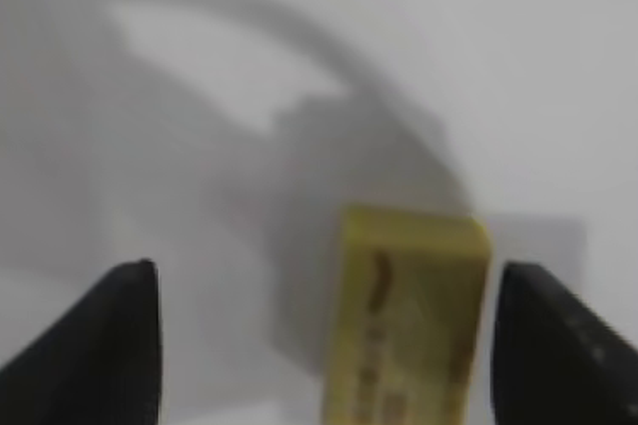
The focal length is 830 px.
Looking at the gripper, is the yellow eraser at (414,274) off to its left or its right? The yellow eraser at (414,274)? right.
